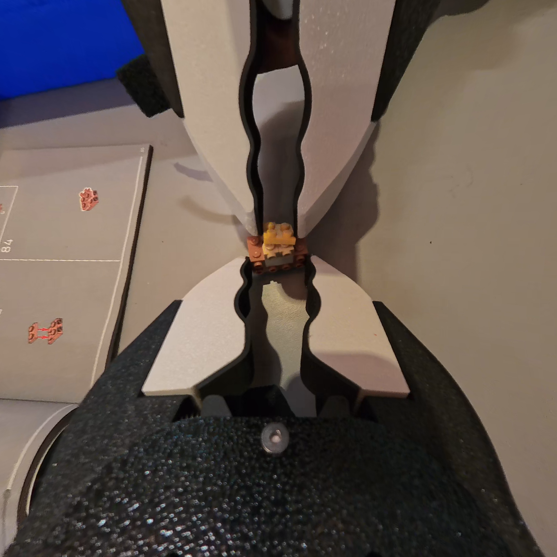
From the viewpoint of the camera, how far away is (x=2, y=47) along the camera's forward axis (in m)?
0.169

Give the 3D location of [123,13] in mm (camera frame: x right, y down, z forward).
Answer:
(-106, -182, 160)

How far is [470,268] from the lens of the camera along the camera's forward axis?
0.463 feet

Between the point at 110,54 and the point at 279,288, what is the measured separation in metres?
0.227

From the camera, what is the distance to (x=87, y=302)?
0.154 meters

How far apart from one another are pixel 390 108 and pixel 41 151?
0.901ft

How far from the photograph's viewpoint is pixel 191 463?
0.148 feet

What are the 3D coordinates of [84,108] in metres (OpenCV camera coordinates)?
(-0.164, -0.144, 0.197)

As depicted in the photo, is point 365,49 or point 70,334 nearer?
point 365,49

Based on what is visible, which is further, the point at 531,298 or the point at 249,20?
the point at 531,298

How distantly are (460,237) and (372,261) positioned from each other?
0.183 ft

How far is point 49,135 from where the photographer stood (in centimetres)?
19.3

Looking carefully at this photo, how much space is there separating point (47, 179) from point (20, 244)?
0.054 meters

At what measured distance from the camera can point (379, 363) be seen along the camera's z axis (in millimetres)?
69

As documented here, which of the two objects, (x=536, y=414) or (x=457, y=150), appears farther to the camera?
(x=457, y=150)

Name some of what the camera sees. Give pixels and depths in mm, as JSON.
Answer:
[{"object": "small brick assembly", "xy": [278, 256], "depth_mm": 123}, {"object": "table", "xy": [452, 195], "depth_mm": 152}, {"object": "open booklet", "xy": [69, 271], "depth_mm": 161}]

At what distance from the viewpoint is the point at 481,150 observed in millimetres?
158

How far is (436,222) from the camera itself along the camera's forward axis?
149 mm
